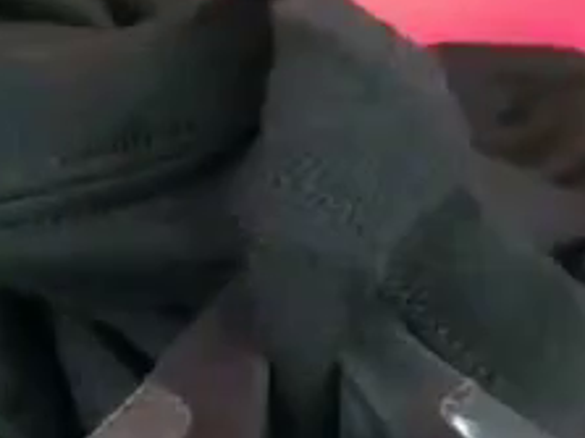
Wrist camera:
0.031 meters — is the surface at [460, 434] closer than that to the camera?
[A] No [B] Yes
A
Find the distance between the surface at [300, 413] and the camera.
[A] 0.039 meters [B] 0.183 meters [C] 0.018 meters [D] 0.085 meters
D
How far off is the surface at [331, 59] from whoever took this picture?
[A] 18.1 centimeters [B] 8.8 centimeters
B
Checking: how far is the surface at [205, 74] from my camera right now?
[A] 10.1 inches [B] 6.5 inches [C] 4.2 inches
C
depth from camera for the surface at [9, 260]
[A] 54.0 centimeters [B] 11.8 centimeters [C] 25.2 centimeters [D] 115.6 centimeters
B
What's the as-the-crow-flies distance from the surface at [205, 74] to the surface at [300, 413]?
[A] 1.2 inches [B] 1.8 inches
B
